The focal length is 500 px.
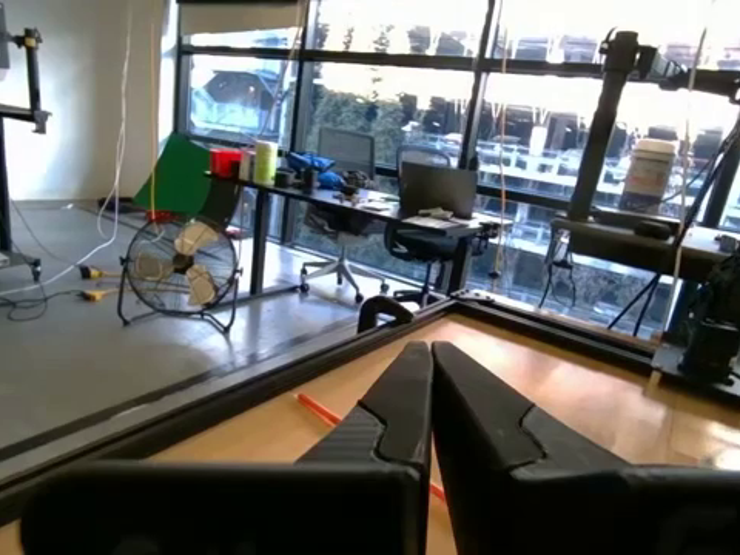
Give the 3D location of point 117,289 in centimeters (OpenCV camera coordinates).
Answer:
(-150.4, 6.9, 296.8)

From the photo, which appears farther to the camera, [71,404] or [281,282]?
[281,282]

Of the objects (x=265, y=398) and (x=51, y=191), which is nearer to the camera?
(x=265, y=398)

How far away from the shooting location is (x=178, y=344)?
2.422 m

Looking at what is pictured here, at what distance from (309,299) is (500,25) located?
2206 millimetres

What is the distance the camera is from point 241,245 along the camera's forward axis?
3.568m

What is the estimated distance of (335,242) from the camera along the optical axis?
3.882 meters

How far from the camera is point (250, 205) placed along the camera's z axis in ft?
12.094

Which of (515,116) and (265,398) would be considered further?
(515,116)

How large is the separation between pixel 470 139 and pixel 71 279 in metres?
2.733

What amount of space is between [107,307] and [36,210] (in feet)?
7.488

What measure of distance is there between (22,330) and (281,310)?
51.67 inches

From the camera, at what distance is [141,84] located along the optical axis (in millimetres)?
4532

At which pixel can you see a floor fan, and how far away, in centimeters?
(187, 275), 266.6 centimeters

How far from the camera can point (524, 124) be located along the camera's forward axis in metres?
3.312

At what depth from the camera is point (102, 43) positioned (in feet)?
13.788

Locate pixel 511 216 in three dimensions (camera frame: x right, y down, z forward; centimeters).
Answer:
(96.1, -41.5, 340.8)

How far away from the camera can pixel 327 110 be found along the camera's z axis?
13.222ft
